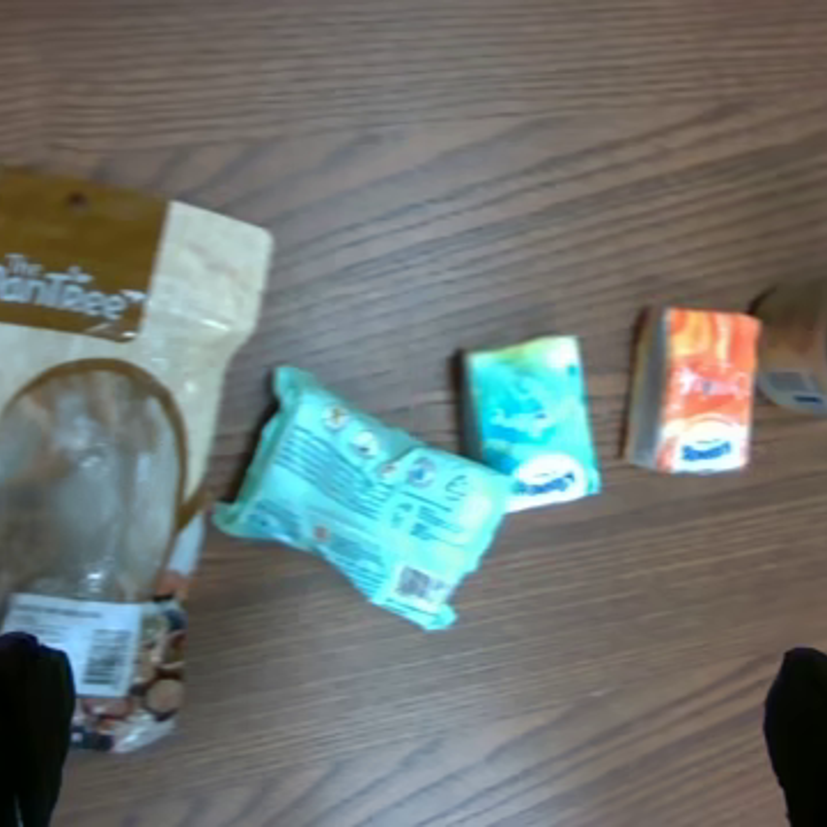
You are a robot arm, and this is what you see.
- Quick check: the teal packet @ (x=359, y=495) or the orange-red packet @ (x=688, y=437), which is closer to the claw?
= teal packet
- Measured only along the gripper's pointing direction, how far away from the fingertips is the barcode label @ (x=83, y=628)? In cm, please.
= 15.2
- Which side would I find the barcode label @ (x=83, y=628) on relative to my fingers, left or right?
= left
